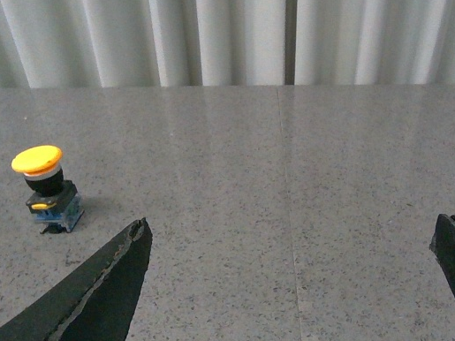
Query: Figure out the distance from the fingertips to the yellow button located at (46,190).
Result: The straight-line distance between the gripper tips and the yellow button located at (46,190) is 27.3 centimeters.
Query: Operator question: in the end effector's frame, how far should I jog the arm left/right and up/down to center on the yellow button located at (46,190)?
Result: To line the gripper up with the yellow button located at (46,190) in its own frame, it should move 18.7 centimeters left and 11.1 centimeters down.
